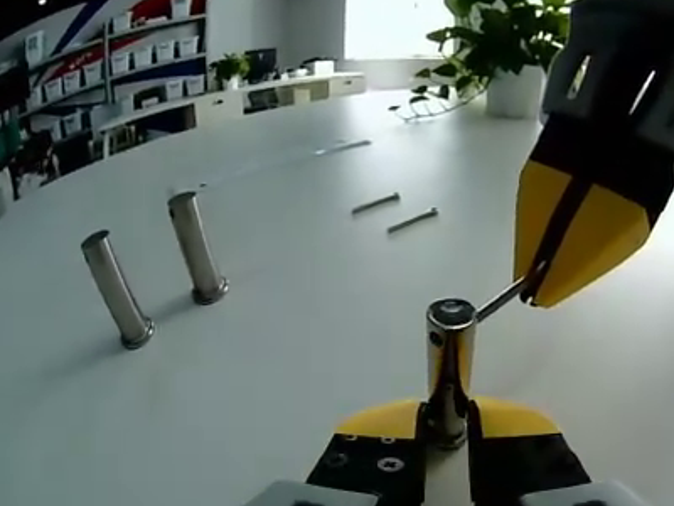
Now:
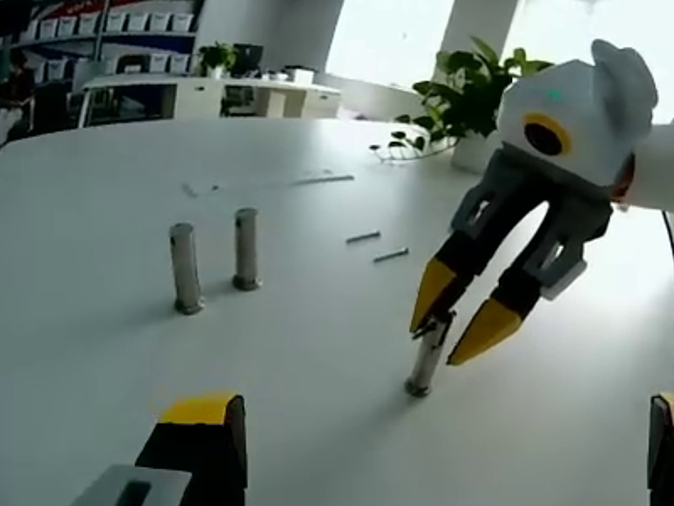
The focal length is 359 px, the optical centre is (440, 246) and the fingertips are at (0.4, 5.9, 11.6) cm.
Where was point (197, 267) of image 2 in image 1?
[128, 285]
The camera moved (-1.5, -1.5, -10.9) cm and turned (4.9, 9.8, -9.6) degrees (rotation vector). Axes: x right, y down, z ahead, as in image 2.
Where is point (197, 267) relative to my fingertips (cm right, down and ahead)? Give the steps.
In image 1: (128, 285)
Lens distortion: too large to triangulate
Estimated depth: about 21.8 cm
Right of the camera: about -17.7 cm
Down from the camera: about 1.5 cm
From the fingertips = (right, down, depth) - fingertips = (-17.7, 1.5, 21.8) - (0.4, 5.9, 11.6) = (-18.1, -4.4, 10.2) cm
Would closing now pinch that exact spot? no
